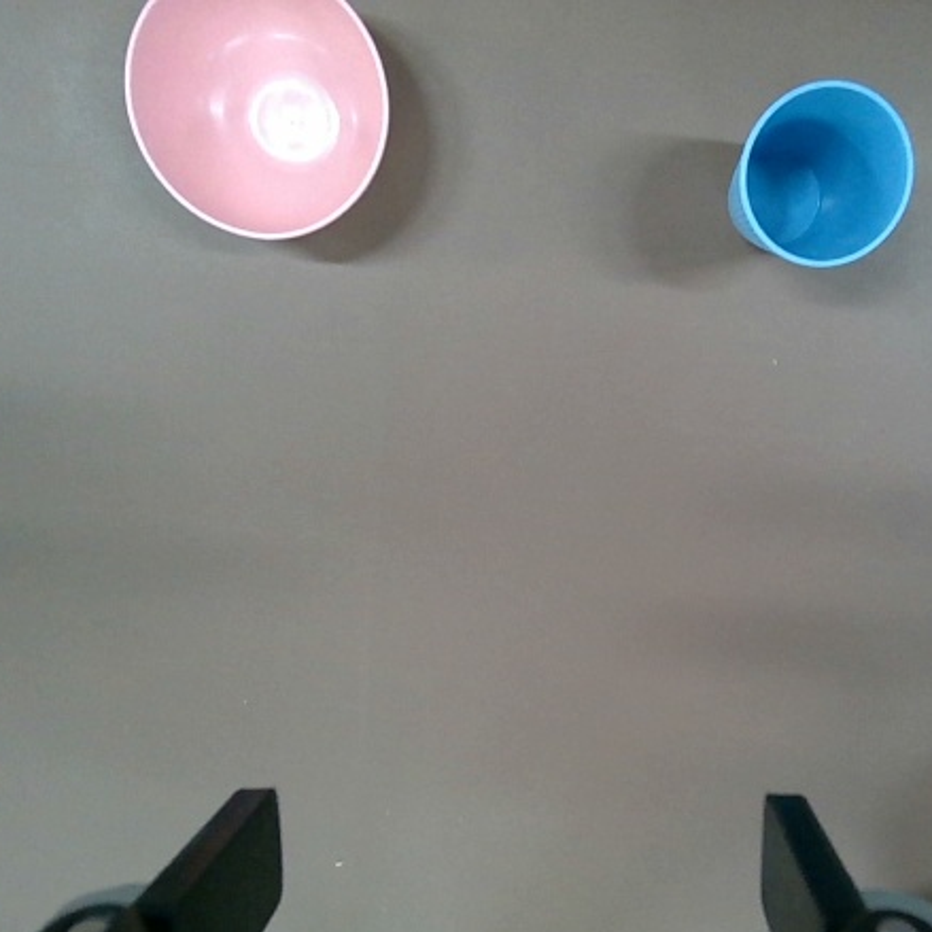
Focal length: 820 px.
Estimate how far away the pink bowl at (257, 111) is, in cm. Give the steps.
Real size ≈ 13.5 cm
Edge pixels: (130, 119), (387, 119)
Size in the image = 387 − 130 = 257 px
Distance = focal length × real size ÷ size in the image = 820 × 13.5 ÷ 257 = 43.1 cm
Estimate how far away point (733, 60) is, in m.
0.477
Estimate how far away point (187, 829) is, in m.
0.601
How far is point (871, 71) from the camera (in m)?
0.479
